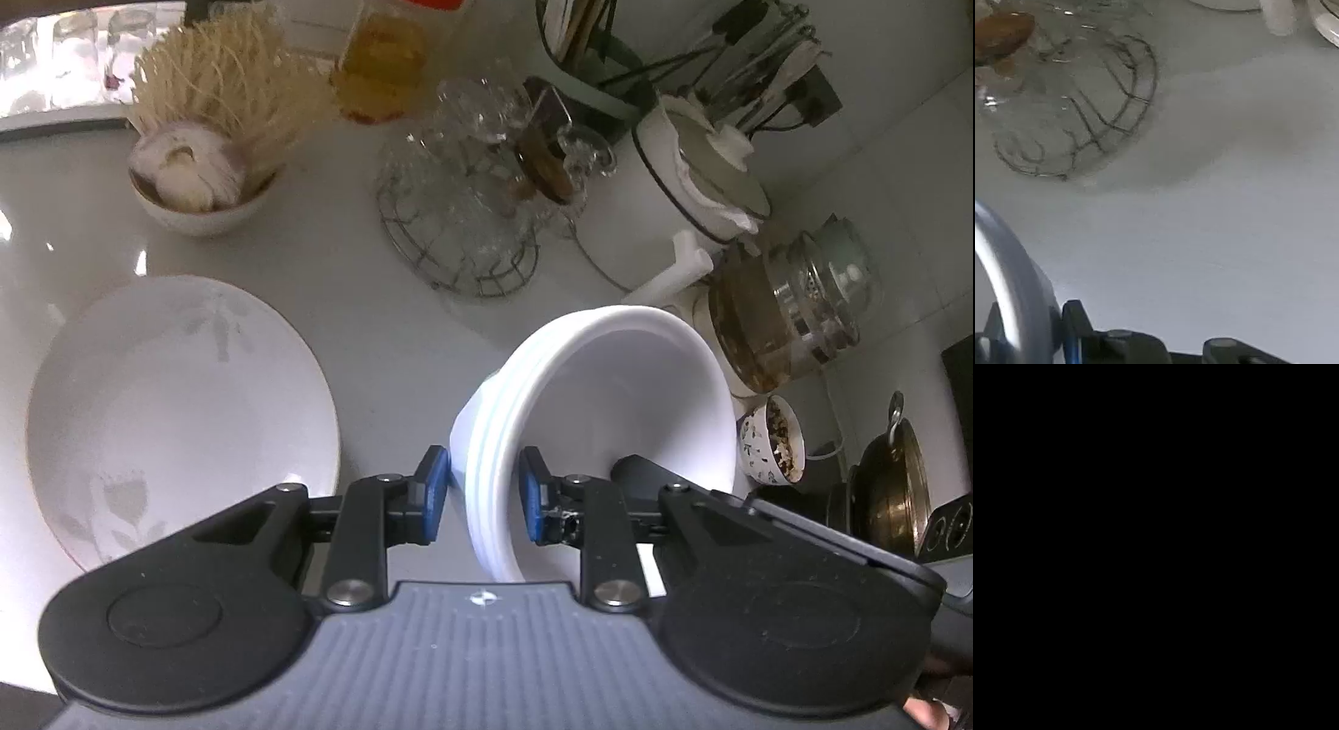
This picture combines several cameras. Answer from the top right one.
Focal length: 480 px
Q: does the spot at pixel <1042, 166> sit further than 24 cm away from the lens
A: yes
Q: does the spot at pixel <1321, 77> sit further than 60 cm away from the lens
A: no
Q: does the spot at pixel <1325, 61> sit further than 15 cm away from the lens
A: yes
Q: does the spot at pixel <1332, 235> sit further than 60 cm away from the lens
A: no
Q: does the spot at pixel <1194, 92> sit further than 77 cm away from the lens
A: no
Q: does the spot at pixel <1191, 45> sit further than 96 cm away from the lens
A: no
